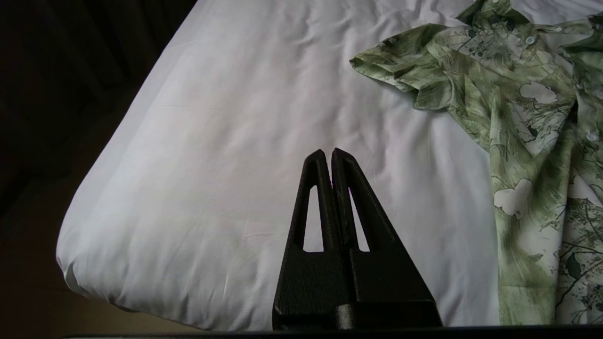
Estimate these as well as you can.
- how much farther is the surface at (384, 176) compared to the surface at (118, 297)
[cm] Return JSON.
- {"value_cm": 6.3}
- Checking: how far is the surface at (558, 285) from my camera right now (cm)? Return JSON.
- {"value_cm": 29.4}
- Guess how far the surface at (87, 45) is from the lens. [cm] Return JSON.
- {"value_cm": 124.9}
- The surface at (210, 317) is how far from the camera (cm)? Return JSON.
- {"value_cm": 28.3}
- how about the surface at (169, 226), is it farther than 20 centimetres from the camera
Return JSON.
- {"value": true}
